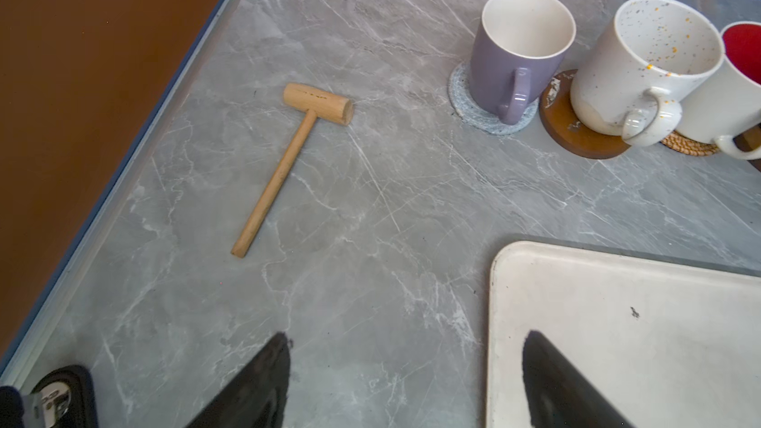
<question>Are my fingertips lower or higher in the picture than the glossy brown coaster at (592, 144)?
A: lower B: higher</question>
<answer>A: lower</answer>
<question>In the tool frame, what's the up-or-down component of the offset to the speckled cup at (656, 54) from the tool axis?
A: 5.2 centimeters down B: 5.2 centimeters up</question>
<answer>B: 5.2 centimeters up</answer>
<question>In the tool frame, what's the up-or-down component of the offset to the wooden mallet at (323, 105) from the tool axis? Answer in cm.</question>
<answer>0.5 centimeters up</answer>
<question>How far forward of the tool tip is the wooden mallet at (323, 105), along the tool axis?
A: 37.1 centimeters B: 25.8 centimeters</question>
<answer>B: 25.8 centimeters</answer>
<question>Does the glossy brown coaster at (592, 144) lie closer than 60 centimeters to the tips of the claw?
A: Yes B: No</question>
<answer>A: Yes</answer>
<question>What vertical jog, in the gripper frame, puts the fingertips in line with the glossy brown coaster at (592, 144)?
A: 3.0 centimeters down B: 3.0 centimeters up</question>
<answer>A: 3.0 centimeters down</answer>
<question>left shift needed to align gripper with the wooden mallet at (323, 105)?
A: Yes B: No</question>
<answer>A: Yes</answer>
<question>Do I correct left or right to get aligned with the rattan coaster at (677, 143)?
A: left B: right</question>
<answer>B: right</answer>
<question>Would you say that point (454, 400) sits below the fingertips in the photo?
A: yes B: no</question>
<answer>A: yes</answer>
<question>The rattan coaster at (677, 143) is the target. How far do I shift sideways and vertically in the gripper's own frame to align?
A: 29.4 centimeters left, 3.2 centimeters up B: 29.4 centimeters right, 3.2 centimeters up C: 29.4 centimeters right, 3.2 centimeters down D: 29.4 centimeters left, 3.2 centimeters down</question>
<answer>C: 29.4 centimeters right, 3.2 centimeters down</answer>
